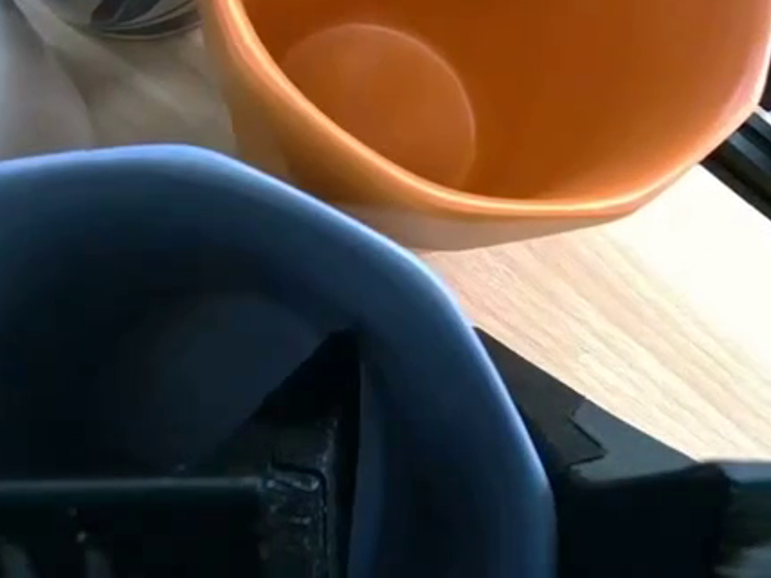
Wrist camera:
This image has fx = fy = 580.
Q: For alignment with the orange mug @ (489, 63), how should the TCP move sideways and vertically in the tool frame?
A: 2.5 centimeters right and 4.9 centimeters up
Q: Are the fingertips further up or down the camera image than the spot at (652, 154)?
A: down
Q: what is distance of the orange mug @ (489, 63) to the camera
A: 15.5 centimeters
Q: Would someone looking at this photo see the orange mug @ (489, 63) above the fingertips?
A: yes
